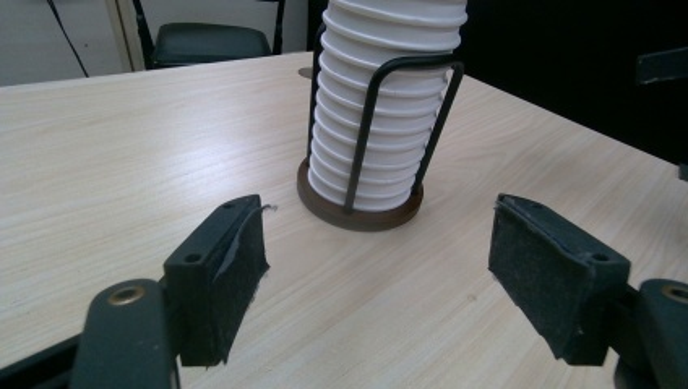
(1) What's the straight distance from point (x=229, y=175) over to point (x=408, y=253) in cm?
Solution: ~16.0 centimetres
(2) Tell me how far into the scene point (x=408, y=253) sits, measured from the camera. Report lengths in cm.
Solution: ~25.5 centimetres
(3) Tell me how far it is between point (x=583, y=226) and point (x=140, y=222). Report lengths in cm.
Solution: ~36.0 centimetres
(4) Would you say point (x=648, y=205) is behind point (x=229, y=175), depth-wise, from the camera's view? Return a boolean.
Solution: True
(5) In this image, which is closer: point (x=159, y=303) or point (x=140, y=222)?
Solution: Point (x=159, y=303)
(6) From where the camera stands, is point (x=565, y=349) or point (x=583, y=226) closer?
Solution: Point (x=565, y=349)
